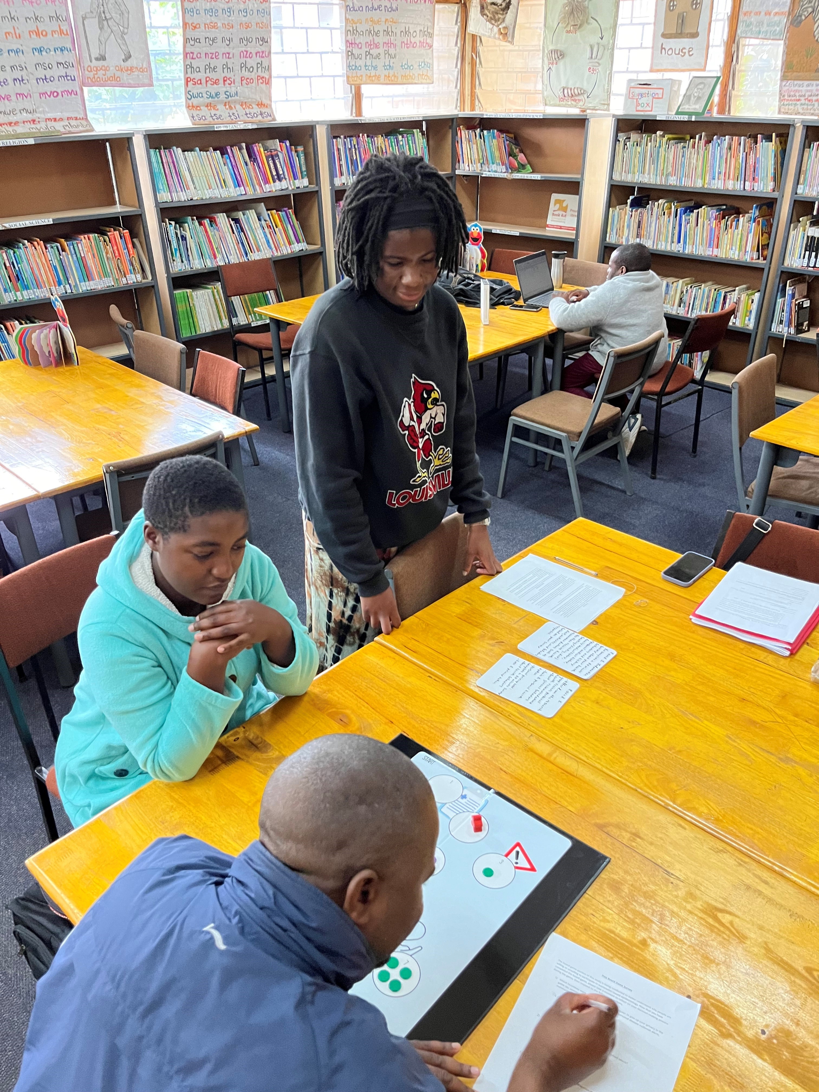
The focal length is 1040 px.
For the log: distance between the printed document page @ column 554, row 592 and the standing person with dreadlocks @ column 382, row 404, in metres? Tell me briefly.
Approximately 0.59 metres.
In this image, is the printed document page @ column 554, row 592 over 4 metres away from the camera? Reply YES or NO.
NO.
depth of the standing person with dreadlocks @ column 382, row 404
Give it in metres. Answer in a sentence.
The camera is 2.21 metres from the standing person with dreadlocks @ column 382, row 404.
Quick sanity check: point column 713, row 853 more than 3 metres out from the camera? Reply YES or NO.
NO.
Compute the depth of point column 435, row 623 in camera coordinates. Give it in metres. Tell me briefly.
Roughly 2.29 metres from the viewpoint.
